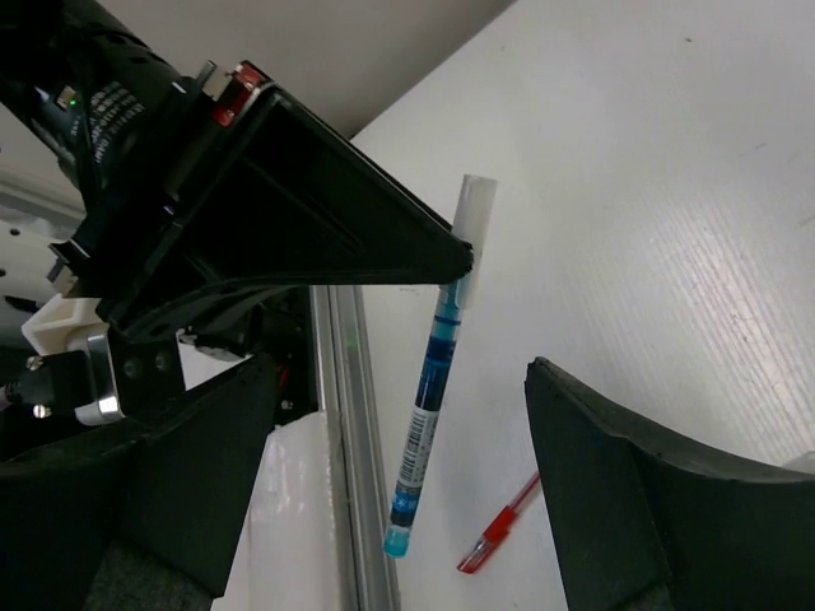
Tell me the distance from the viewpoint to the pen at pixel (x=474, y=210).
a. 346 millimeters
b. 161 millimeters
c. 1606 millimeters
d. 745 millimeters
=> b. 161 millimeters
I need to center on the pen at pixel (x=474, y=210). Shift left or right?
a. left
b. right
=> b. right
